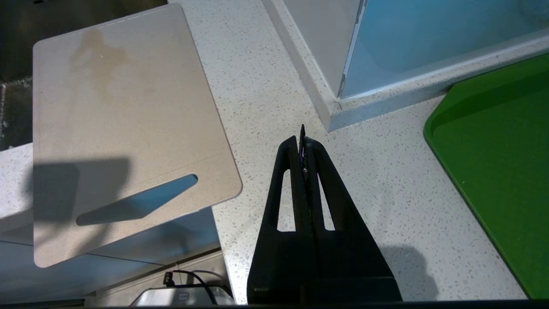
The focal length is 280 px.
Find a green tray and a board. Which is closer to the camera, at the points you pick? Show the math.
Green tray: pixel (498, 163), depth ≈ 34.1 cm
Board: pixel (120, 120), depth ≈ 37.9 cm
Depths: 34.1 < 37.9
Closer: green tray
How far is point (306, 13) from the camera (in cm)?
35.2
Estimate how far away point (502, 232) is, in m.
0.304
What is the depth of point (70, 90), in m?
0.403
